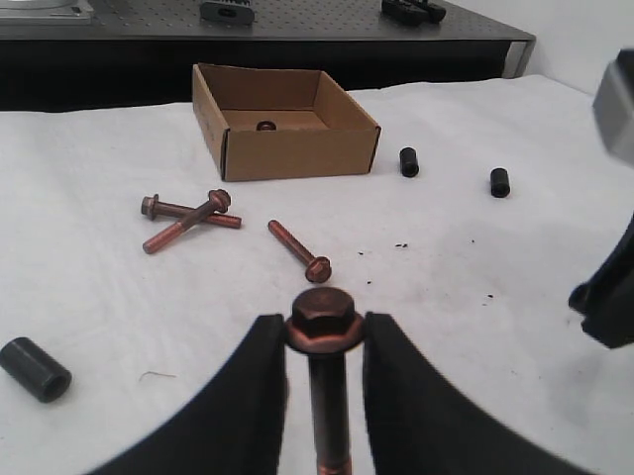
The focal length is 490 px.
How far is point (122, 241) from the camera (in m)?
0.339
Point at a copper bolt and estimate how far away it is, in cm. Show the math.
Location: (219, 202)
Edge pixels: (143, 244), (228, 195)
Span in pixels = √((228 - 143)² + (244 - 195)²) = 98 px
Actual span ≈ 7.0 cm
Depth = focal length · actual span / span in pixels = 490 · 7.0 / 98 = 35.0 cm
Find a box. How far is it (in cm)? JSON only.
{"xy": [324, 138], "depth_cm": 43.4}
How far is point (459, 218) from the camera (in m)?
0.437
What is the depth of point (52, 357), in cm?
25.8
